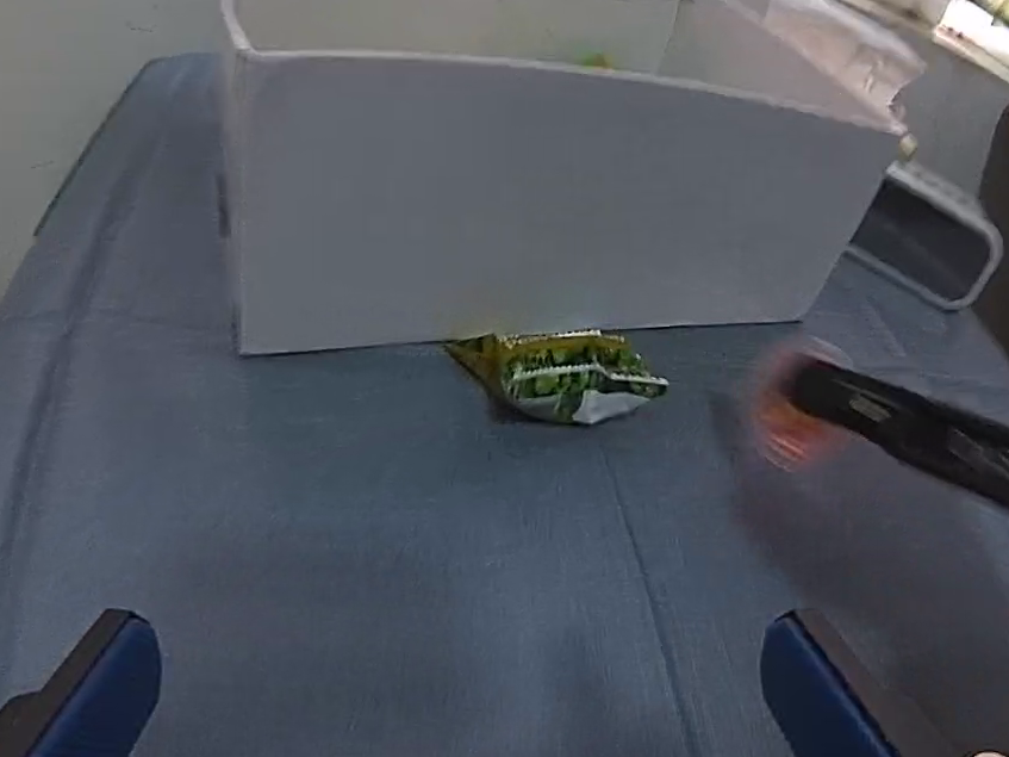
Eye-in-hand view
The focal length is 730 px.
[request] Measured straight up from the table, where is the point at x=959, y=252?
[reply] about 1.7 inches
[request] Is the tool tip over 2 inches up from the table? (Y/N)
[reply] Y
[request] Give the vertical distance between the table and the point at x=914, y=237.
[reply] about 1.4 inches
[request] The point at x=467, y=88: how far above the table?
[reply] about 4.3 inches
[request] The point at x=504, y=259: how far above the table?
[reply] about 1.6 inches
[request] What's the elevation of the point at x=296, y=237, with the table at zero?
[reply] about 2.1 inches
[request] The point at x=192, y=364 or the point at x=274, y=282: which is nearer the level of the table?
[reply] the point at x=192, y=364
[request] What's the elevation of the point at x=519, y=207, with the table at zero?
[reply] about 2.6 inches
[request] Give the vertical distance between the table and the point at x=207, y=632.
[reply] about 0.0 inches
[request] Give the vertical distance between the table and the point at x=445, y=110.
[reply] about 4.0 inches
